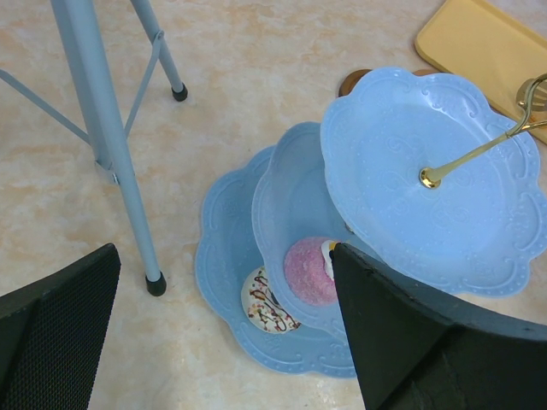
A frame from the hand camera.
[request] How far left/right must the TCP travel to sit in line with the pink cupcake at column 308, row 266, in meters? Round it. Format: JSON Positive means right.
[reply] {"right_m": 0.06}
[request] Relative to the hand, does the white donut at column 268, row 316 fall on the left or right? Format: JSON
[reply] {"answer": "right"}
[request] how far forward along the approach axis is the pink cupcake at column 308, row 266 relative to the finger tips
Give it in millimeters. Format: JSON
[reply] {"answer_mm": 63}
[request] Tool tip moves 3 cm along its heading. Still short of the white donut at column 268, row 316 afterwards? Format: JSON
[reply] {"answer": true}
